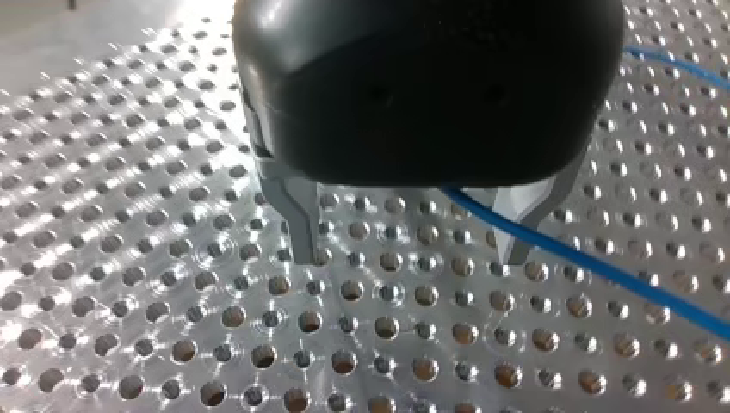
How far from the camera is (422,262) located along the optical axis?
20.9cm

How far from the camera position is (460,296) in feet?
0.661

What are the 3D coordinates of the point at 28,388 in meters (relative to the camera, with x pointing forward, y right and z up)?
(0.180, -0.118, -0.057)

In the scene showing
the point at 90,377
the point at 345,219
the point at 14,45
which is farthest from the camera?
the point at 14,45

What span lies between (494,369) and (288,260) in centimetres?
8.9

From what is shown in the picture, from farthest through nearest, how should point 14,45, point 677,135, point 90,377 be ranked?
point 14,45 → point 677,135 → point 90,377

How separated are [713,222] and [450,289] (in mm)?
117

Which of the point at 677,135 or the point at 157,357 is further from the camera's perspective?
the point at 677,135

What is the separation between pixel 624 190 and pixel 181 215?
0.629 feet

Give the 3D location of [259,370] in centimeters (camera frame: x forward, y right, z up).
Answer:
(18.3, -3.9, -5.2)

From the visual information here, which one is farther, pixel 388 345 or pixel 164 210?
pixel 164 210

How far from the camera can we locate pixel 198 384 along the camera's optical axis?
180 millimetres

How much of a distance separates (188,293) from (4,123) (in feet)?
0.473

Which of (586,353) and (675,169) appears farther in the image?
(675,169)

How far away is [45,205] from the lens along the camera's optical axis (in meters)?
0.226

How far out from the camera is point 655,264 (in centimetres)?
20.7

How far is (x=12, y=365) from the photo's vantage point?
185mm

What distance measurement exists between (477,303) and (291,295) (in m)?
0.071

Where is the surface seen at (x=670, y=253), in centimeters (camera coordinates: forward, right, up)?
(21.0, 12.0, -1.2)

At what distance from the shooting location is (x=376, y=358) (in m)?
0.185

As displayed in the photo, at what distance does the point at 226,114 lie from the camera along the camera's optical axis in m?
0.259

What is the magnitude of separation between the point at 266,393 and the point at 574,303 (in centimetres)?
11.7

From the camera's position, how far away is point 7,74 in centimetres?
27.8
